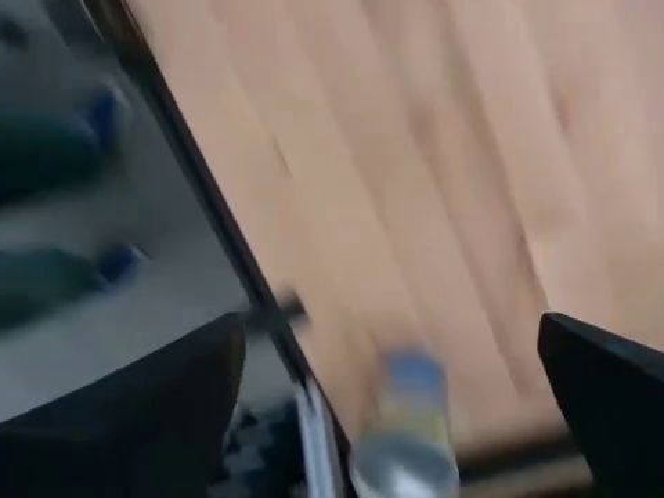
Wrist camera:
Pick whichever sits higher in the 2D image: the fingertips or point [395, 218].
point [395, 218]
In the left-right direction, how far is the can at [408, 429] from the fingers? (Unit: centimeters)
right 2.1 cm
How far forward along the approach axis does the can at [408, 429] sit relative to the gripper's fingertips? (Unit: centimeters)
12.0 cm
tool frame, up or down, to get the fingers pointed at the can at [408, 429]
down
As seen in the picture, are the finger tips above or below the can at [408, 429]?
above
